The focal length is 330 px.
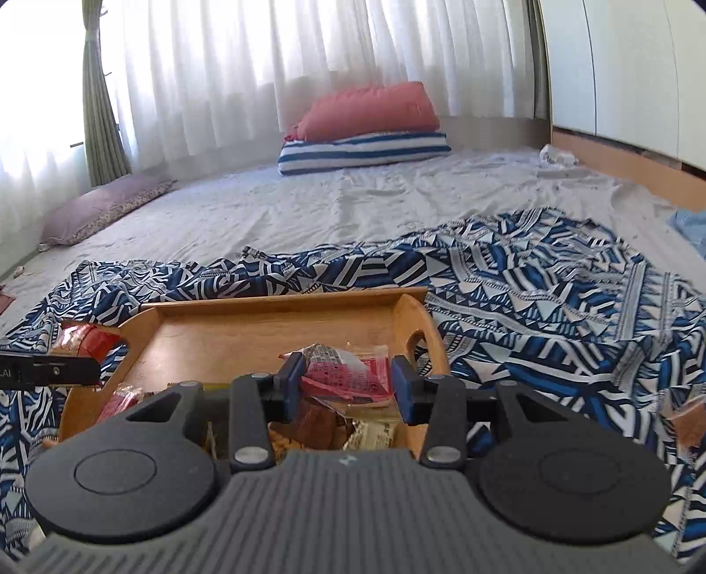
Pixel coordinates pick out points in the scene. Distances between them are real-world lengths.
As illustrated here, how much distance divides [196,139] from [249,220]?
1055 mm

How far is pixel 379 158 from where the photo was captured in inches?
44.45

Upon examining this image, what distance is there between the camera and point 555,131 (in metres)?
1.189

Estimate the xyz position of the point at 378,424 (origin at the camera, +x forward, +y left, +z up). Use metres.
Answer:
(0.225, -0.021, -0.104)

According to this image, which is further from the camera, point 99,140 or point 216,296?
point 99,140

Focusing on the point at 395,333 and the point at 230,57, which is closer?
the point at 395,333

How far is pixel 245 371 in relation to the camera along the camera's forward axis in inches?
11.99

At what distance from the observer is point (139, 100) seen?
1296mm

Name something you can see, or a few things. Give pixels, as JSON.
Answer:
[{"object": "red-and-clear packet", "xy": [349, 375]}]

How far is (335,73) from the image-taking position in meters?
1.332

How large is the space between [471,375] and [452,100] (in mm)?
1484

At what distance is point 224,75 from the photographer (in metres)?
1.296

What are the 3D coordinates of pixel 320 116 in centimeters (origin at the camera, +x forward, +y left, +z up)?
(116.0, 11.2, 63.9)

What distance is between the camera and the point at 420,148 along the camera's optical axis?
113.4 centimetres

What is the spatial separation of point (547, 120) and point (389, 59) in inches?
33.32

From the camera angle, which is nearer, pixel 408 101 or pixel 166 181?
pixel 408 101

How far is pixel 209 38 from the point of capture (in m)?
1.180

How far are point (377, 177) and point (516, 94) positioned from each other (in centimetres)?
102.6
